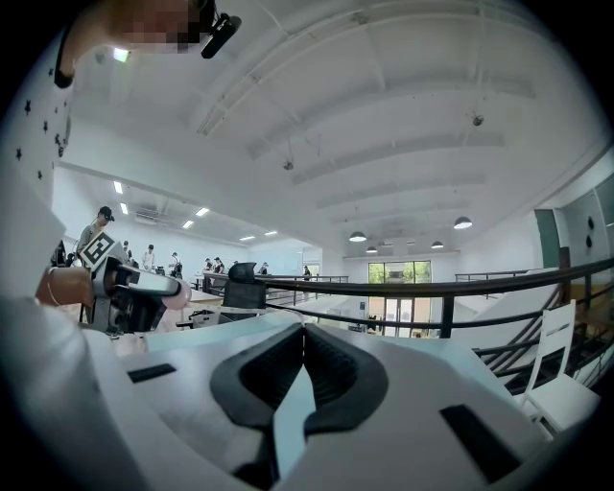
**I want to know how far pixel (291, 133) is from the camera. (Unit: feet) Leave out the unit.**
7.3

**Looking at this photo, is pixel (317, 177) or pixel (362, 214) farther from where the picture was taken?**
pixel (362, 214)

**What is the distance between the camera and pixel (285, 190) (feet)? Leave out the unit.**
12.7

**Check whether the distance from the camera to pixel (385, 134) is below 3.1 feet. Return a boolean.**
False

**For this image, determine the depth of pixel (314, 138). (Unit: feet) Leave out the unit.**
8.3

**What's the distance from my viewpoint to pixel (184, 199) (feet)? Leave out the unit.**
6.4

